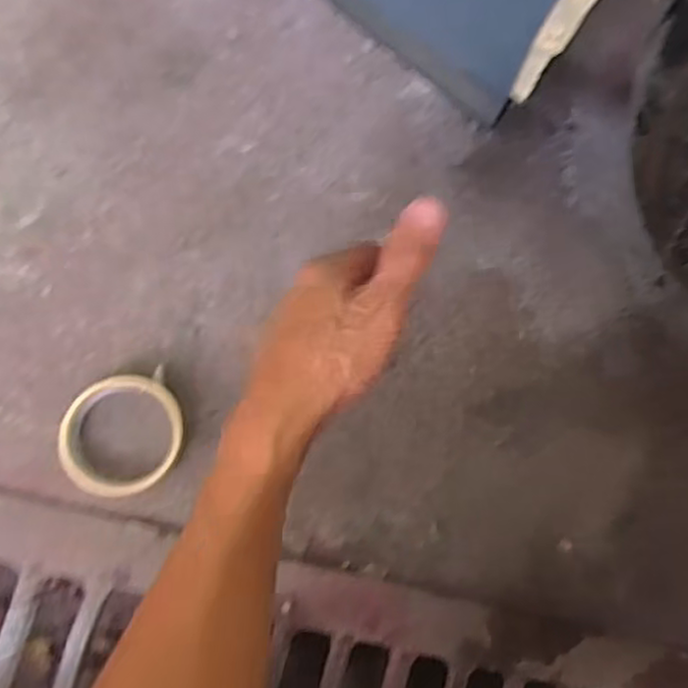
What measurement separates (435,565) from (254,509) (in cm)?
30.0

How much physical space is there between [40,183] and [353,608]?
1.469 ft

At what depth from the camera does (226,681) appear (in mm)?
340

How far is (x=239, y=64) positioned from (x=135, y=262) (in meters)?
0.209

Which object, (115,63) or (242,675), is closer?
(242,675)

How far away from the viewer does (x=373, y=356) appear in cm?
36.4

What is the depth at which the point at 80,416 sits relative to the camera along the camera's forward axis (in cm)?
62.0

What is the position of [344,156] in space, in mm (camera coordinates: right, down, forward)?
(7, -174, 650)

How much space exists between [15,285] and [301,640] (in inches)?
14.86

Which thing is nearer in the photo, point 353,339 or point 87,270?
point 353,339

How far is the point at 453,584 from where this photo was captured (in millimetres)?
589

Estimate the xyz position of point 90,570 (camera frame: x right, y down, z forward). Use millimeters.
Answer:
(-190, 179, 613)

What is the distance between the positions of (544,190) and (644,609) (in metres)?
0.391

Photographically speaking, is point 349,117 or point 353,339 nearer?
point 353,339

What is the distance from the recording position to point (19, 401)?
2.085 ft

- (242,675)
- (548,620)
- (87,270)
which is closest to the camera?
(242,675)

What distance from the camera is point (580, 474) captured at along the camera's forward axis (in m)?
0.598

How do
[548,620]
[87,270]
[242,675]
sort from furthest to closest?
[87,270], [548,620], [242,675]

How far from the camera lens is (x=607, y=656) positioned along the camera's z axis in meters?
0.573

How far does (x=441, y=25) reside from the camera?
41.7 cm

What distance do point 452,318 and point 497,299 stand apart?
4.7 cm

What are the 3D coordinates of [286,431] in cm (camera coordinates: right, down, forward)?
(-2.3, 4.1, 34.4)

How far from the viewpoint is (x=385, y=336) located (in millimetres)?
365
